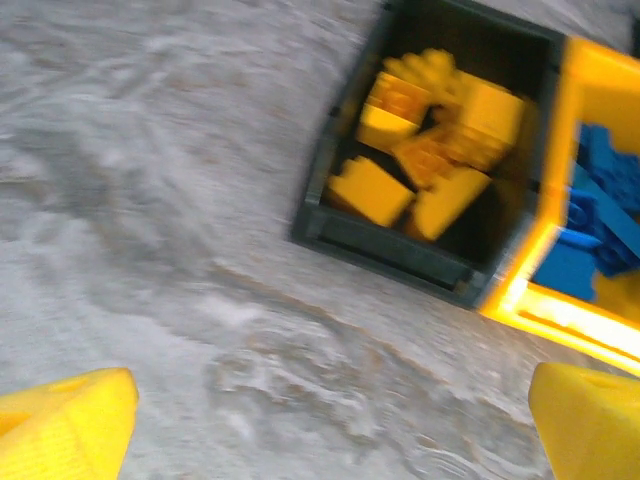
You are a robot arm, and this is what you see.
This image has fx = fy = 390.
how far forward must the claw go to be level with the yellow bin @ <598, 89>
1. 40 cm 2. 21 cm
2. 21 cm
how much do we translate the arm in the plane perpendicular to the gripper's axis to target the yellow bin @ <598, 89>
1. left by 18 cm / down by 5 cm 2. right by 18 cm / down by 5 cm 3. right by 18 cm / up by 5 cm 4. left by 18 cm / up by 5 cm
3. right by 18 cm / up by 5 cm
